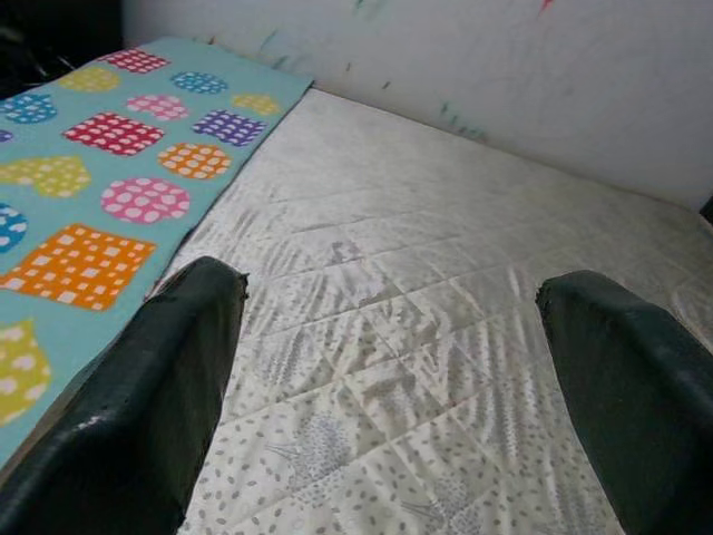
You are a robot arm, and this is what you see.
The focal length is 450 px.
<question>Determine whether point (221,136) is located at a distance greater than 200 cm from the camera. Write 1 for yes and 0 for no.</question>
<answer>0</answer>
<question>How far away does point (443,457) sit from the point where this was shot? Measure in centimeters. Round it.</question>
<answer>50 cm</answer>
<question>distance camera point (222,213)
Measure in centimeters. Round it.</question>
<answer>73 cm</answer>
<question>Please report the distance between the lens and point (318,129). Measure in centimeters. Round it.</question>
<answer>107 cm</answer>
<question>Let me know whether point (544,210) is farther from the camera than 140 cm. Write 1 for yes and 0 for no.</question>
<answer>0</answer>
